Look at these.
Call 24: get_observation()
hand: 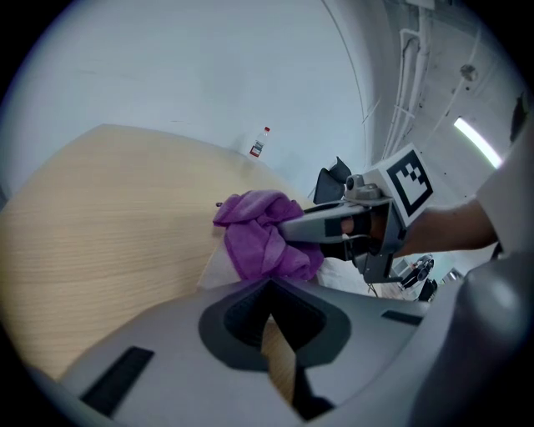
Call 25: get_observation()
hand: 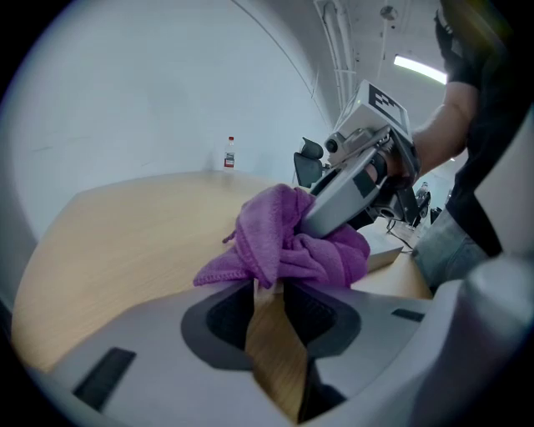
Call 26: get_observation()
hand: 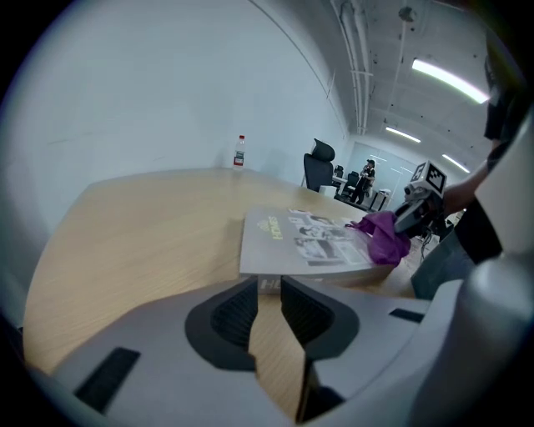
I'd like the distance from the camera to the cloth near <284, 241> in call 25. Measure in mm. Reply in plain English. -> It's 103 mm away.
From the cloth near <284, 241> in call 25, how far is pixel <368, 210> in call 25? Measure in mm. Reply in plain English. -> Around 130 mm, point to point.
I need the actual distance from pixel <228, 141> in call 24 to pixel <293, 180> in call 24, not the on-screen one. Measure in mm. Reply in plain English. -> Best guess: 969 mm.
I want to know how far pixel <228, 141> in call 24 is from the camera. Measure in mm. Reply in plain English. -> The depth is 740 mm.
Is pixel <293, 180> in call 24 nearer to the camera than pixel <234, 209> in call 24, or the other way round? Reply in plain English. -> Pixel <234, 209> in call 24 is closest.
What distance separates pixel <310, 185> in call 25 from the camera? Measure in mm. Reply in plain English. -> It's about 1161 mm away.
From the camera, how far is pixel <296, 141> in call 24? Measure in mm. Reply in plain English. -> Maybe 1095 mm.
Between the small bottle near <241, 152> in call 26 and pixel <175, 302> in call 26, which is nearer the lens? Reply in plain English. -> It's pixel <175, 302> in call 26.
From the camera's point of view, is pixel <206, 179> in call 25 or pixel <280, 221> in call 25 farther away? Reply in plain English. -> Pixel <206, 179> in call 25, by depth.
